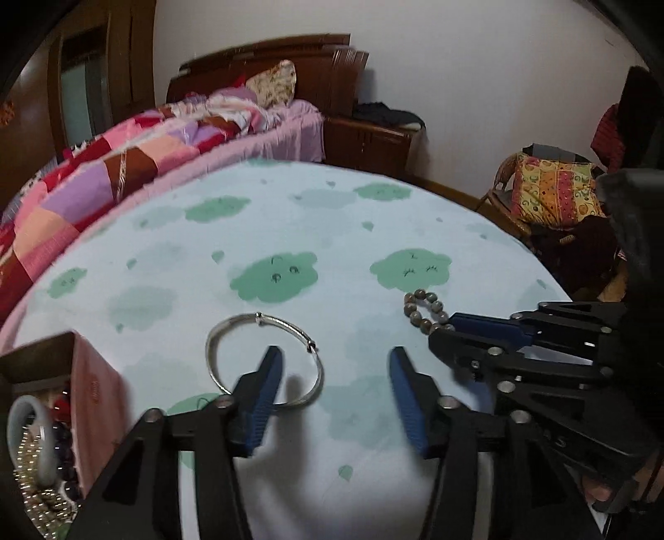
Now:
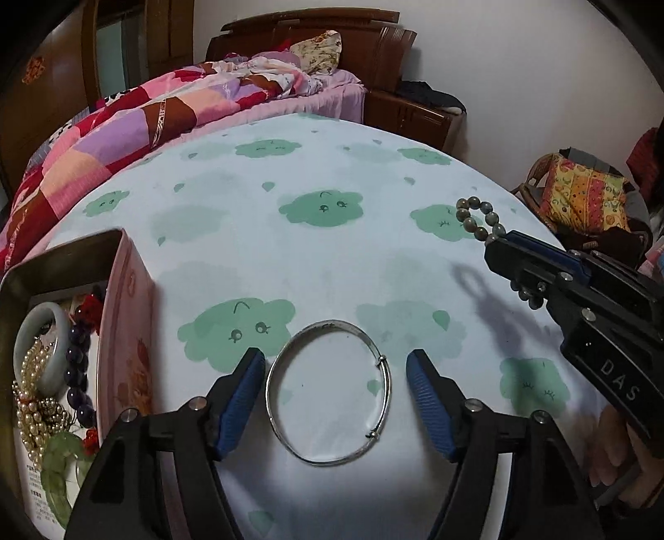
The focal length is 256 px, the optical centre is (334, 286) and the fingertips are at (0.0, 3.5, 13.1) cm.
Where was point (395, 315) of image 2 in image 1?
[361, 395]
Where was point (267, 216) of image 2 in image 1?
[218, 294]
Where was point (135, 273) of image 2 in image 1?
[97, 376]
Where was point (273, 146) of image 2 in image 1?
[221, 205]
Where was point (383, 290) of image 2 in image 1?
[344, 368]
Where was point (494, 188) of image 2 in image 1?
[460, 212]
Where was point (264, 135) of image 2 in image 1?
[213, 193]
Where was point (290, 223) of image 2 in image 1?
[242, 301]
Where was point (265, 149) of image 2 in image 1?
[214, 210]
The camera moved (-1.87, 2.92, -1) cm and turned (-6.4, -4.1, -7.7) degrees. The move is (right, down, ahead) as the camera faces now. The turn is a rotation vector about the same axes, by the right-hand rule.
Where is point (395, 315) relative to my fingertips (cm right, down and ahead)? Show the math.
In image 1: (361, 395)
Lens distortion: too large to triangulate
Estimated depth ≈ 14.4 cm
Right of the camera = (x - centre x) · depth / focal length = (395 - 334) · 14.4 / 256 = 3.4 cm
Down from the camera = (y - centre y) · depth / focal length = (315 - 286) · 14.4 / 256 = 1.6 cm
From the fingertips = (right, down, depth) - fingertips = (3.4, 1.6, 14.4) - (0.0, 3.5, 13.1) = (3.4, -1.9, 1.3) cm
Is that point where the fingertips would close? no
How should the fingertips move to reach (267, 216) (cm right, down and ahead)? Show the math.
In image 1: (218, 294)
Lens distortion: too large to triangulate
Estimated depth ≈ 18.1 cm
Right of the camera ≈ -5.0 cm
Down from the camera ≈ -5.2 cm
From the fingertips = (right, down, depth) - fingertips = (-5.0, -5.2, 18.1) - (0.0, 3.5, 13.1) = (-5.0, -8.7, 5.0) cm
Is that point where the fingertips would close? no
